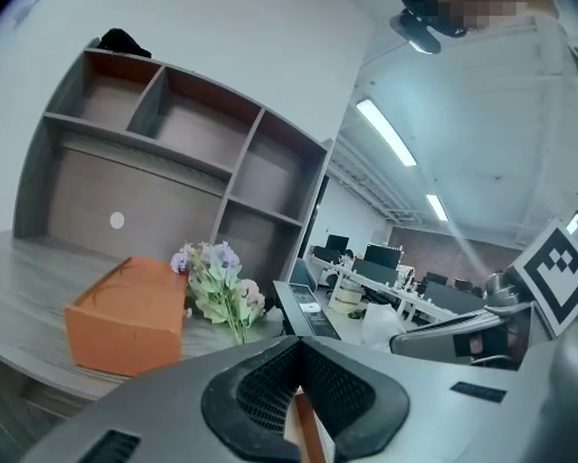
I'm trying to tell which is farther from the camera, the spot at column 154, row 275 or the spot at column 434, row 257. spot at column 434, row 257
Could you estimate how much farther the spot at column 308, row 154 is from the camera than the spot at column 290, row 317? Report lengths in cm. 30.8
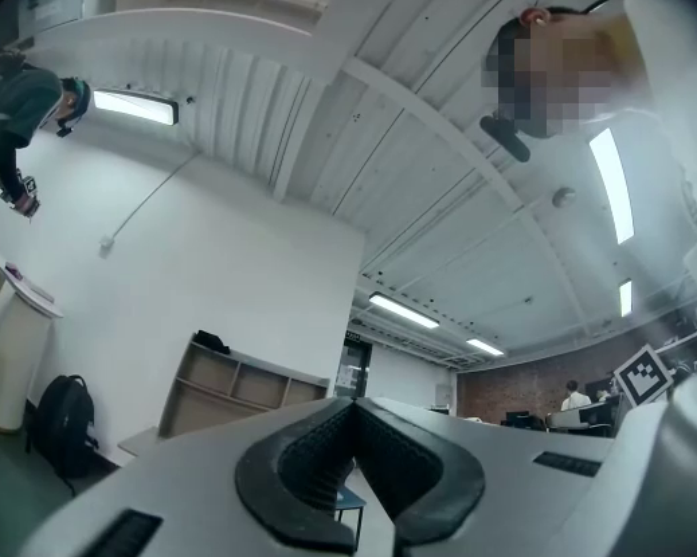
I'm trying to tell which is farther from the camera, the spot at column 251, row 197 or the spot at column 431, row 415. spot at column 251, row 197
Could you estimate how much farther the spot at column 474, row 344 is from the camera than the spot at column 230, row 337? Report lengths in cm. 220.4
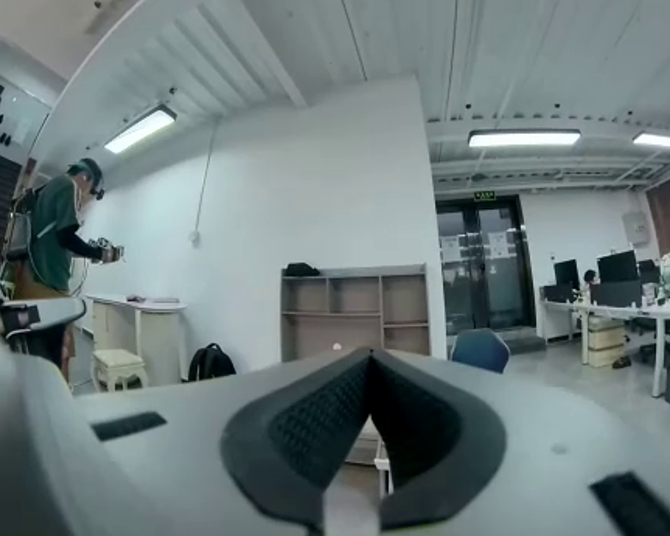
I'm trying to tell which is farther from the camera, the spot at column 171, row 221 or the spot at column 552, row 303. spot at column 552, row 303
Could you estimate how much farther the spot at column 456, row 299 is from the camera than the spot at column 243, row 269? Report lengths in cm. 207.2
